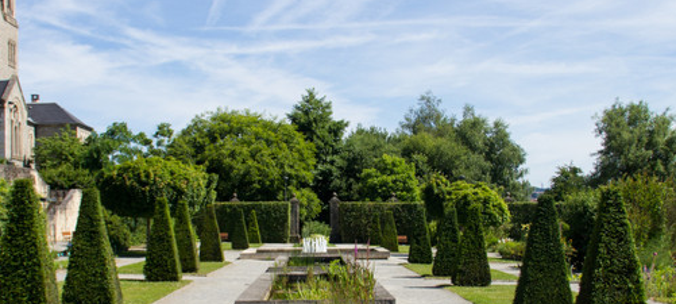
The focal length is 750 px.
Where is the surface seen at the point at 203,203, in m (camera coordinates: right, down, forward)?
(-5.34, 2.03, 29.51)

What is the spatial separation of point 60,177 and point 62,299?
137 feet

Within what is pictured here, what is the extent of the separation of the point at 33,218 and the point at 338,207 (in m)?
30.5

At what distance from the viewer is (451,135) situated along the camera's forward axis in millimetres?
63608

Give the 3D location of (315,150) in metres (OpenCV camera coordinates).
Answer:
(-1.56, -0.10, 50.52)

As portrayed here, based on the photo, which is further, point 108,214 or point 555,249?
point 108,214

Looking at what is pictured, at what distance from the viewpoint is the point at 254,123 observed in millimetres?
48388

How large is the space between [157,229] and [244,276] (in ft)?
10.8

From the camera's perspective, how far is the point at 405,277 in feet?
64.1

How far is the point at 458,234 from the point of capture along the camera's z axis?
60.6 feet

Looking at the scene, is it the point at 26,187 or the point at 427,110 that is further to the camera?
the point at 427,110

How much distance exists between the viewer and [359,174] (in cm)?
5088

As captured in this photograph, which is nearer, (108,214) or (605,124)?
(108,214)

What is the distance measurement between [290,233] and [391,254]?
373 inches

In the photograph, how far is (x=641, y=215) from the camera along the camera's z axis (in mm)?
19206

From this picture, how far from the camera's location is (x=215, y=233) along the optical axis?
24431mm

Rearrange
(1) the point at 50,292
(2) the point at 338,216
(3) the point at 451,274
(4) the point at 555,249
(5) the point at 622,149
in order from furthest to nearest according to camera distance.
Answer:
1. (5) the point at 622,149
2. (2) the point at 338,216
3. (3) the point at 451,274
4. (4) the point at 555,249
5. (1) the point at 50,292

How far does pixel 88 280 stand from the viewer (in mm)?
11970

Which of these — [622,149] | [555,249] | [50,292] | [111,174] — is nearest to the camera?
[50,292]

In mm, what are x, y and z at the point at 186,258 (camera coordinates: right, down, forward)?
(-4001, 2817, 19773)

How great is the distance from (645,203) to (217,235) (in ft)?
42.0

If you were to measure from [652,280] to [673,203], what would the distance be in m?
8.72

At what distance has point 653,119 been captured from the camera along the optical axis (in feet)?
167
